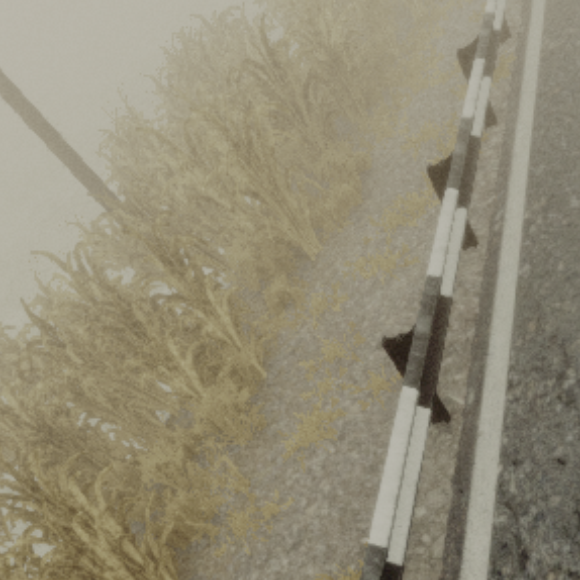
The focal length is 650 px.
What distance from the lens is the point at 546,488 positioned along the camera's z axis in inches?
150

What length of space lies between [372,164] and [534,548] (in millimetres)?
5793

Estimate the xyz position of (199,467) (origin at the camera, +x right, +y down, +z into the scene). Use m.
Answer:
(-0.83, 1.63, 5.67)

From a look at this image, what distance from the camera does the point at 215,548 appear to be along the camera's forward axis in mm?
5017

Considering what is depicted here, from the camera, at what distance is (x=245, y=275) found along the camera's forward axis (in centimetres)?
765

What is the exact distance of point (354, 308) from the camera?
21.2 ft

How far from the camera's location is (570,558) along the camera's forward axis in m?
3.40

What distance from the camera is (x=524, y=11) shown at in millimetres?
9175

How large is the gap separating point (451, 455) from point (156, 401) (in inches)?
139

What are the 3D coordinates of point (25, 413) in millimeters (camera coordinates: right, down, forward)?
(-2674, 1256, 6271)

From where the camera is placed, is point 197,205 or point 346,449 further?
point 197,205

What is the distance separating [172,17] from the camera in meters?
29.4

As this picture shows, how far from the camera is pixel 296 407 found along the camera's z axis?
5813 millimetres

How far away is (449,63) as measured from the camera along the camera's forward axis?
373 inches

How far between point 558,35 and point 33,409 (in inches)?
280

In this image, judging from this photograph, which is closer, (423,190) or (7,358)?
(423,190)

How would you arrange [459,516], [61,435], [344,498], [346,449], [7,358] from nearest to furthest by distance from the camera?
[459,516]
[344,498]
[346,449]
[61,435]
[7,358]

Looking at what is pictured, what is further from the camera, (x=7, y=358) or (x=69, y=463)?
(x=7, y=358)

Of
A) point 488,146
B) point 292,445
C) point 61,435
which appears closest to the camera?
point 292,445

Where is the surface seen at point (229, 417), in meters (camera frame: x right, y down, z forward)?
(-0.55, 1.17, 5.69)

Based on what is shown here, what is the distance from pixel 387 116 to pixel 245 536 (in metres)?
6.15

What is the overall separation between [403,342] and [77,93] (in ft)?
95.4
